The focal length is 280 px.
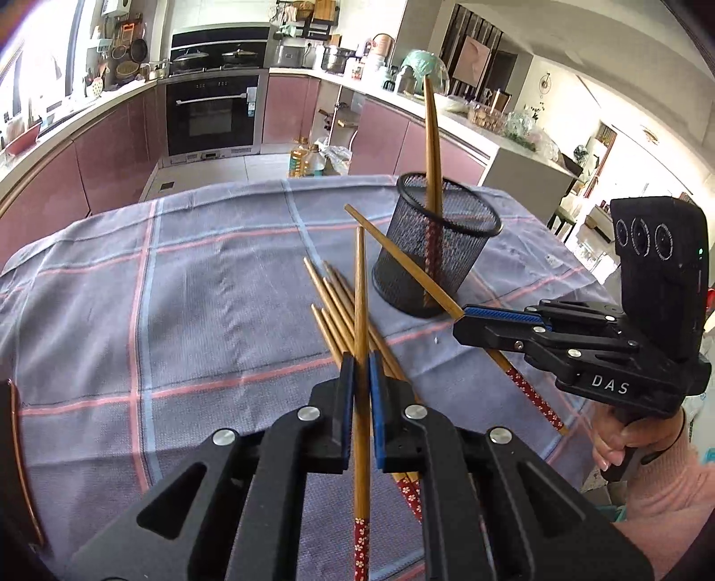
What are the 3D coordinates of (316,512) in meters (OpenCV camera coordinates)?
(-0.025, 0.125, 0.115)

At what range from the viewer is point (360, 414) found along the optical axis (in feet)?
0.36

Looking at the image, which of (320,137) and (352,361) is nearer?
(352,361)

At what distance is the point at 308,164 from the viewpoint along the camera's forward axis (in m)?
1.60

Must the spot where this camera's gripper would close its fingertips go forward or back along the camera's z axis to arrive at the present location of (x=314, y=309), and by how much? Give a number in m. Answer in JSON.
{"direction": "forward", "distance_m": 0.083}

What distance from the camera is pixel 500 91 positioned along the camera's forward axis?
86.7 centimetres

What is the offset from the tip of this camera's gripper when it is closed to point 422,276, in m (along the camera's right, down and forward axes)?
(0.039, -0.042, 0.037)

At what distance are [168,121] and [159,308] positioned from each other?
88.32 inches

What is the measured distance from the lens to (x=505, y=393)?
7.61 inches

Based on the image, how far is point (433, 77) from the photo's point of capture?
1.22 meters

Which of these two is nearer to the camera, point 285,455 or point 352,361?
point 285,455

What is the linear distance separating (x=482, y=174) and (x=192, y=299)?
2.417 ft

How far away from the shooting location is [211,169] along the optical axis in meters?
1.76

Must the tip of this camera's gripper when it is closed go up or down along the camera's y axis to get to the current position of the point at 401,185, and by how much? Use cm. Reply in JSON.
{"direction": "up", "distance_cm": 11.0}

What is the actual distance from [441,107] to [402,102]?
0.538ft

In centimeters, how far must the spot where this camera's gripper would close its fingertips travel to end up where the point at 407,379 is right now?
7.5

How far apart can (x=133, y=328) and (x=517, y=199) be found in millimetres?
977

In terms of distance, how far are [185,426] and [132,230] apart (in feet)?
0.75

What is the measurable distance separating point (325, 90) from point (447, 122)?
131.4cm

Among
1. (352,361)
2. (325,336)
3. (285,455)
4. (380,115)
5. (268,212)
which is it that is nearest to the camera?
(285,455)

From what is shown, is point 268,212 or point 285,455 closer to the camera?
point 285,455

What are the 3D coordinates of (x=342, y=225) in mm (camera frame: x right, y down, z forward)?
(-20, -70, 300)

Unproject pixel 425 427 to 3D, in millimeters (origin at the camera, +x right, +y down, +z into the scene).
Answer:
(19, 40, 71)

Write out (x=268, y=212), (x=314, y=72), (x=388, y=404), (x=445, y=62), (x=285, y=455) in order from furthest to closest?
1. (x=445, y=62)
2. (x=314, y=72)
3. (x=268, y=212)
4. (x=388, y=404)
5. (x=285, y=455)

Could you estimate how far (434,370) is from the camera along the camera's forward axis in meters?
0.20

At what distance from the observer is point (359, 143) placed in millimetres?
1264

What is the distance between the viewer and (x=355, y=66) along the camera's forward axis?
1377 mm
